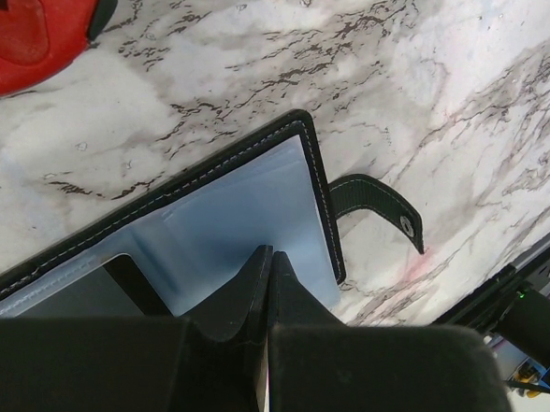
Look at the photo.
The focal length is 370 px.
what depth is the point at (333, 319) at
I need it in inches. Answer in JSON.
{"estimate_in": 3.0}
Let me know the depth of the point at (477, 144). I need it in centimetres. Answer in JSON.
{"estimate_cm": 21.2}
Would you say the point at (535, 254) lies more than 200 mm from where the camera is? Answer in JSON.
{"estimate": true}
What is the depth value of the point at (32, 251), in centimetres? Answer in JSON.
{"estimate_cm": 10.9}
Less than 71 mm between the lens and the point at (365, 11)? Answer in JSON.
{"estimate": false}
